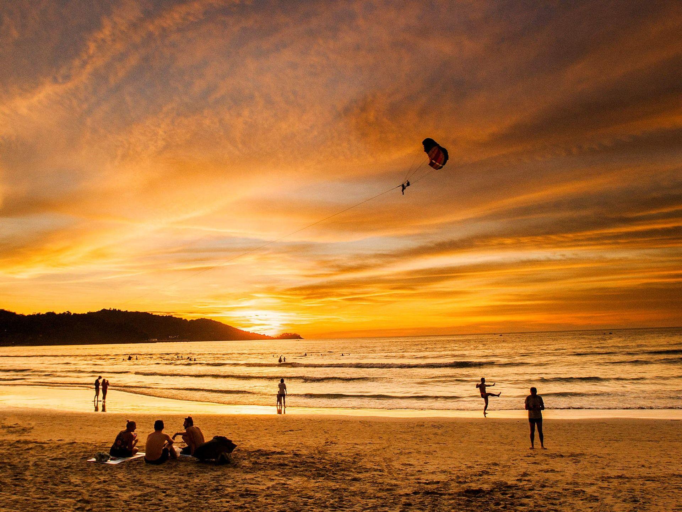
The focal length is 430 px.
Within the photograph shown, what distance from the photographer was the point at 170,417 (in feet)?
59.4

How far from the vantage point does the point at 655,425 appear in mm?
15289

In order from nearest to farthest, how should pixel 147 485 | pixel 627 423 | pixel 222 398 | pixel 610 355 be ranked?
pixel 147 485, pixel 627 423, pixel 222 398, pixel 610 355

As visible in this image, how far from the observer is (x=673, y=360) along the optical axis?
51812mm

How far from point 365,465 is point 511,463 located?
344cm

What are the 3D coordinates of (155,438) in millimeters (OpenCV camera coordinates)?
(-4203, 4130, 9797)

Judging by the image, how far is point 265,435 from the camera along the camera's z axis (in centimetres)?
1380

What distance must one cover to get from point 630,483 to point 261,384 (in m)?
34.0

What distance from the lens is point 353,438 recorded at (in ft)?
43.7

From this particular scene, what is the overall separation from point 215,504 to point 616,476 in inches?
317

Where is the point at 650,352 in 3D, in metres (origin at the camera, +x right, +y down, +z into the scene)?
(46.86, 14.67, 65.44)

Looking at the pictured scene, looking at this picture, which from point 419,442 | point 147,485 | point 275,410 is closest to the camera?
point 147,485

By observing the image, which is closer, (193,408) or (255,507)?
(255,507)

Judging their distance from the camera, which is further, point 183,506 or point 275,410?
point 275,410

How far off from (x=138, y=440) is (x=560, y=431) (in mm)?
13426

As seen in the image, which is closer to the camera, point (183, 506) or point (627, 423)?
point (183, 506)

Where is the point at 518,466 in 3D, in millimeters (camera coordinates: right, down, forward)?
(4024, 4775, 9812)

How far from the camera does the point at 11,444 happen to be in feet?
39.1

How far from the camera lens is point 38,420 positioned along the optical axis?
1703 cm

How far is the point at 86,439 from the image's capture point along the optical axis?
12.7 metres

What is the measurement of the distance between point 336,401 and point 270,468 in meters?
18.0

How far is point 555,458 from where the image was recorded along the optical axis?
10.6m

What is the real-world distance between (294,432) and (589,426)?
10.4 meters
